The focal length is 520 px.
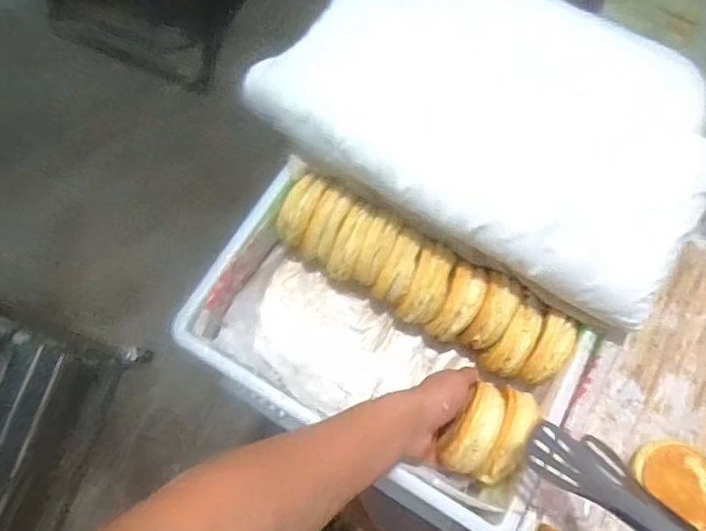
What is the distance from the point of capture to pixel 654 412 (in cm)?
67.3

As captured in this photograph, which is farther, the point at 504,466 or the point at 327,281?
the point at 327,281

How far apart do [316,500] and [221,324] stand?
28.5cm

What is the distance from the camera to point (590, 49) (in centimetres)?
68.4

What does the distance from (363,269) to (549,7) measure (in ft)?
1.489

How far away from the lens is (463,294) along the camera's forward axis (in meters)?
0.611

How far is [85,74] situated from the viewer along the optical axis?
156.3 cm

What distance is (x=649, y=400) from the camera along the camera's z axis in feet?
2.222

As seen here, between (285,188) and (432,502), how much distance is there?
381 mm

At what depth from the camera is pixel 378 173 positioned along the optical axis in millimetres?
564

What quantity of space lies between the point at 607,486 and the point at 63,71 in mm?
1626

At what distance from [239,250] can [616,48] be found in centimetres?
56.7

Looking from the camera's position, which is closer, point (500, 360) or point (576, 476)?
point (576, 476)

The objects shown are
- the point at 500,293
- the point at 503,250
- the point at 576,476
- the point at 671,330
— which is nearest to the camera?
the point at 576,476

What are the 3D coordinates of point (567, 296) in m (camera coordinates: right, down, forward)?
(0.228, 0.032, 0.553)

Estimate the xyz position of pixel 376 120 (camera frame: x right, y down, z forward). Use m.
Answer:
(0.027, -0.167, 0.589)

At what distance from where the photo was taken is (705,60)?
49.60 inches

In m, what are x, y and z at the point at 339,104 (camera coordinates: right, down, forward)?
(-0.015, -0.181, 0.573)

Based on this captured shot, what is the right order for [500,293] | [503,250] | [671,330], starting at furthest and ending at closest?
[671,330], [500,293], [503,250]

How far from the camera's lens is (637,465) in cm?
62.2

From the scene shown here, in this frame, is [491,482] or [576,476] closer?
[576,476]

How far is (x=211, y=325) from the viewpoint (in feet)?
2.053

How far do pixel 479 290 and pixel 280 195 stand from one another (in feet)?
0.865
